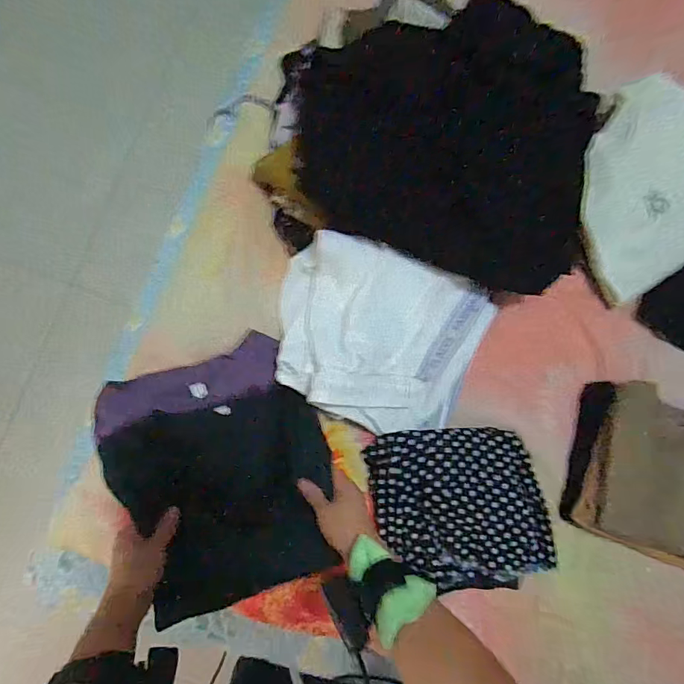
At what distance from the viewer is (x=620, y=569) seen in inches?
26.08

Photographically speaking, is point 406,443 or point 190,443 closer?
point 190,443

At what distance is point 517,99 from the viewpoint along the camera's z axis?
1.824ft

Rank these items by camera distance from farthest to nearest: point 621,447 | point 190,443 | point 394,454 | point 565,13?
point 565,13 > point 621,447 > point 394,454 > point 190,443

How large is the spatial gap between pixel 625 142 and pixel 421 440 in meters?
0.506

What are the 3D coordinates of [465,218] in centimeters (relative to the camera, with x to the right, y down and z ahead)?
(15.6, -15.6, 58.3)

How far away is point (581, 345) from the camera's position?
67.6 cm

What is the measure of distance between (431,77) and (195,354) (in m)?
0.434

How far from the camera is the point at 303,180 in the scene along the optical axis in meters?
0.573

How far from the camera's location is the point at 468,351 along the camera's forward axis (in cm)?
62.5

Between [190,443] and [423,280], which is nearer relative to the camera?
[190,443]

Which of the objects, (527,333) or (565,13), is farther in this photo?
(565,13)

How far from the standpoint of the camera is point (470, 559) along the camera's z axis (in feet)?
1.938

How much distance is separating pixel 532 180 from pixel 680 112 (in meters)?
0.245

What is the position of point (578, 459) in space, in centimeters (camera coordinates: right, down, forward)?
(34.7, 17.6, 66.4)

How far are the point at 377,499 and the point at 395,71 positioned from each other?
1.732ft

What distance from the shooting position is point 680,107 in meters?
0.639

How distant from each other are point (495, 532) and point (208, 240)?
55.1 centimetres

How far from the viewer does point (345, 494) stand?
52.6 cm

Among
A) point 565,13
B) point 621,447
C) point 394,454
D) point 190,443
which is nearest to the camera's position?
point 190,443

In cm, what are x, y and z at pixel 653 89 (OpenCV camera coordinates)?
(41.3, -33.5, 64.2)

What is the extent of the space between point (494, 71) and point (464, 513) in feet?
1.798

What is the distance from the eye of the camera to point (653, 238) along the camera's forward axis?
66.1 cm
